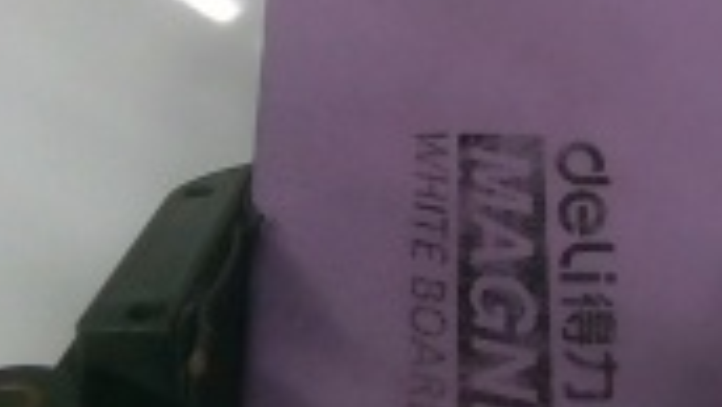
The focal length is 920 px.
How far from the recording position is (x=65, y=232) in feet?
0.400

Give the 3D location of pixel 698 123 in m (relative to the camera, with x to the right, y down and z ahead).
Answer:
(0.030, -0.007, 0.081)

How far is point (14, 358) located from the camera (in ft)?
0.383

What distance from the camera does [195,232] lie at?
80 mm

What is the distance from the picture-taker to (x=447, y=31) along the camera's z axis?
8.5 cm

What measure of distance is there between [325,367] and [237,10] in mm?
69

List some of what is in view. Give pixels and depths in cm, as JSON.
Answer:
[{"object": "purple eraser", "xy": [522, 300], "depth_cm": 7.8}]

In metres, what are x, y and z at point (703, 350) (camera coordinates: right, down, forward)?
(0.029, 0.012, 0.076)

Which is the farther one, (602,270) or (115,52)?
(115,52)

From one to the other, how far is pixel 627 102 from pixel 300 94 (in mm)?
30

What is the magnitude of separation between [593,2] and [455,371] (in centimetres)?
3.7

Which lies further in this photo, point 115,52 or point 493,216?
point 115,52

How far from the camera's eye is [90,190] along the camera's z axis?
124mm

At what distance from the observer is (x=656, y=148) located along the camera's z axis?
8.0 cm

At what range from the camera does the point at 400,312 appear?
0.078m

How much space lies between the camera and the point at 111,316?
6.9 cm

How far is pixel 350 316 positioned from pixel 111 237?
53 mm

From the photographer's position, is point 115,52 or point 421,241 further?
point 115,52
